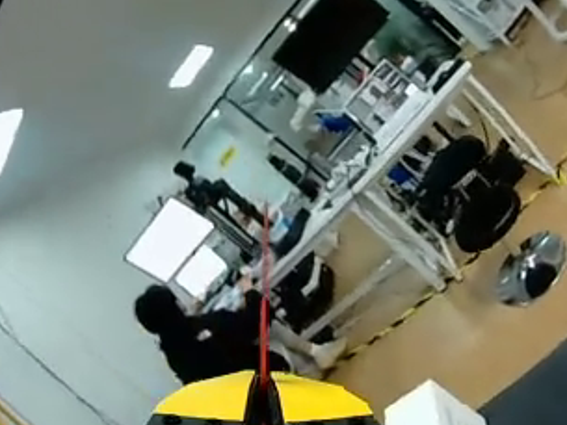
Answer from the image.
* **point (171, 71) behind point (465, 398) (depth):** 2.9 metres
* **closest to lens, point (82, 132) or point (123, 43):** point (123, 43)
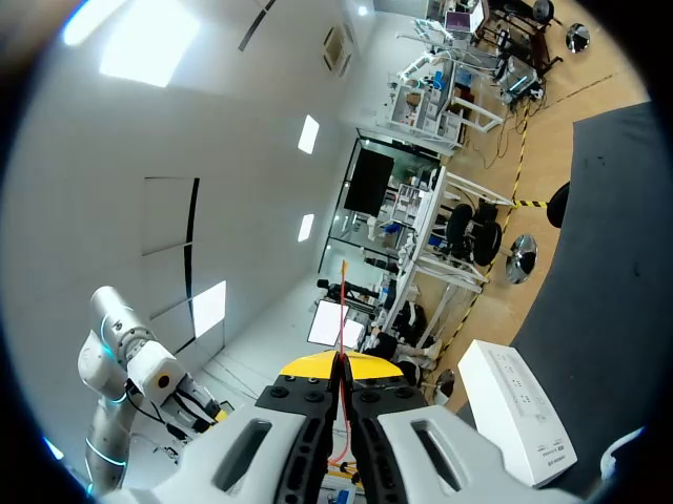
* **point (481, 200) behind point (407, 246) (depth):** 0.3 metres
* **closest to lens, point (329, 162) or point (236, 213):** point (236, 213)
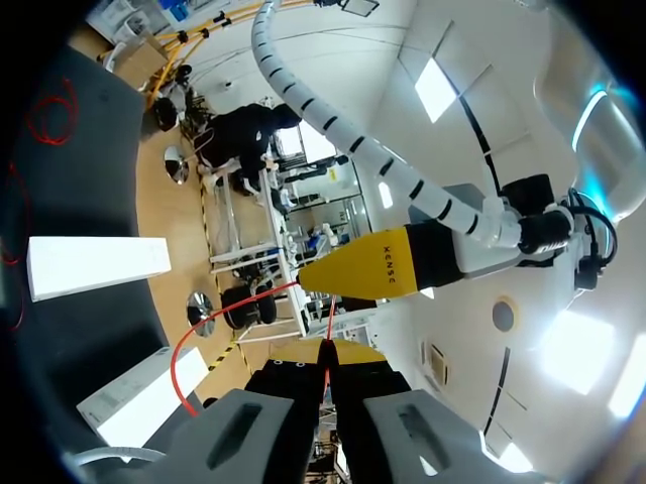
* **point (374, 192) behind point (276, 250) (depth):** 3.6 metres
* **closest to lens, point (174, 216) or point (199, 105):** point (174, 216)
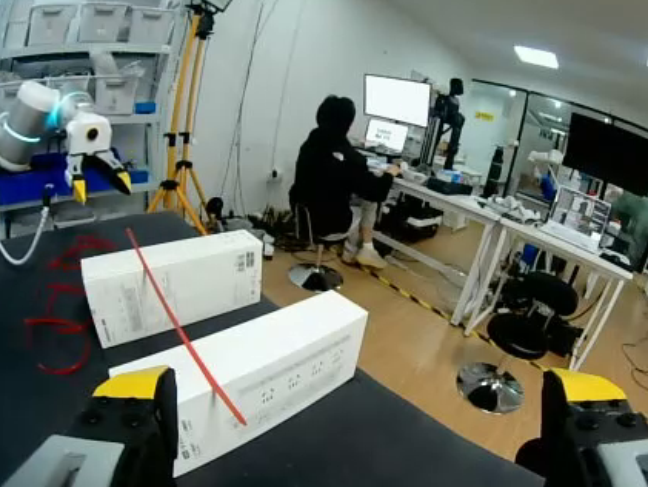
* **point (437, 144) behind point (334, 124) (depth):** 1.3 metres
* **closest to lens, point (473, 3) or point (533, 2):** point (533, 2)
